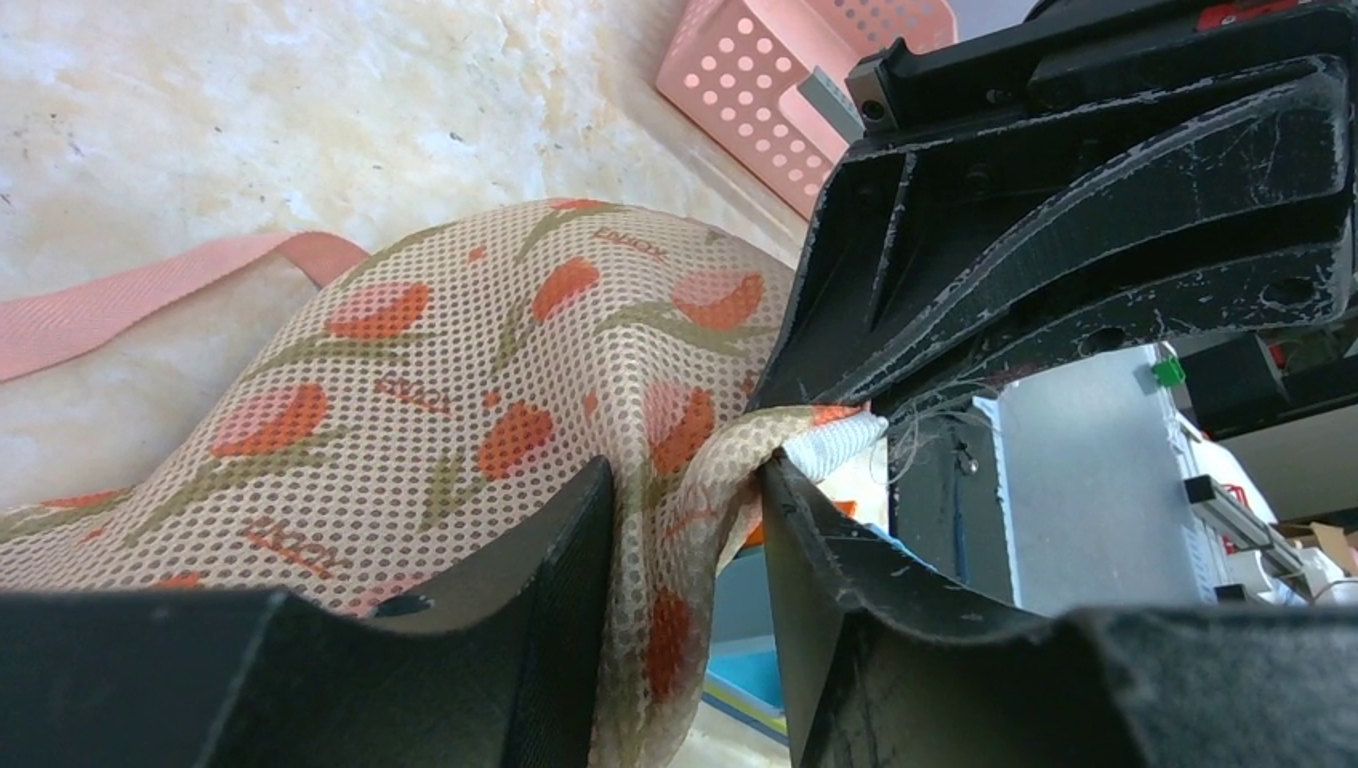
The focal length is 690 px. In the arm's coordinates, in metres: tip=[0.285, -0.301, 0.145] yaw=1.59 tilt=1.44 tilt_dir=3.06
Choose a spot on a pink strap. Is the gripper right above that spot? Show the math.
Pink strap: at (63, 324)
Spot straight below the gripper: (689, 474)
Error right in the image ≈ -0.133 m
Error up in the image ≈ 0.054 m
Image right, in the arm's axes = (cos(yaw), sin(yaw)) = (cos(1.59), sin(1.59)) = (-0.019, 1.000)
Image up, in the arm's axes = (-sin(yaw), cos(yaw)) = (-1.000, -0.019)
Move = error right × image right + error up × image up = -0.133 × (-0.019, 1.000) + 0.054 × (-1.000, -0.019) = (-0.051, -0.134) m
Target = tip + move = (0.285, -0.301) + (-0.051, -0.134) = (0.234, -0.435) m
Length of the move = √((-0.051)² + (-0.134)²) = 0.143 m
Lined up (within 0.02 m)? 0.143 ≥ 0.02, so no
